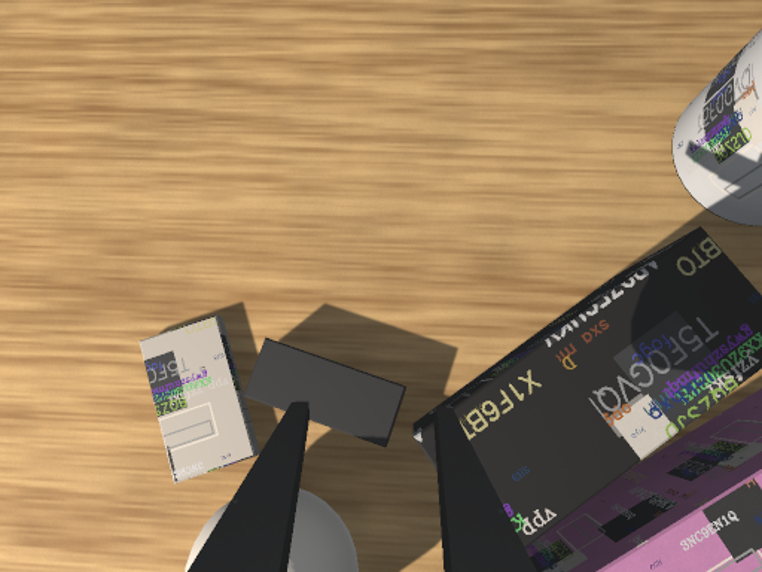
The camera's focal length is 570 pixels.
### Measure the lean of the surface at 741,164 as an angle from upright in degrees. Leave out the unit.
0

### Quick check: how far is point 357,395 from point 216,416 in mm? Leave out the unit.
68

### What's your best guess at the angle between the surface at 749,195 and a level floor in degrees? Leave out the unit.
90

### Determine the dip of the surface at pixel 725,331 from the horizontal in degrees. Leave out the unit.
0

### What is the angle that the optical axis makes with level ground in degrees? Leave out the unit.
79

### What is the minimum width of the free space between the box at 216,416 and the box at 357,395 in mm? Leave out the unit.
5

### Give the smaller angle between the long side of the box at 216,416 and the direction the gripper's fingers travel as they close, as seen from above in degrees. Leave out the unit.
69

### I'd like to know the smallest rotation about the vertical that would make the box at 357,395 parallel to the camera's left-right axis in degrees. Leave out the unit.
19

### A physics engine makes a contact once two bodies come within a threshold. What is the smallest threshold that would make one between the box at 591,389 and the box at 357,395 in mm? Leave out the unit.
8

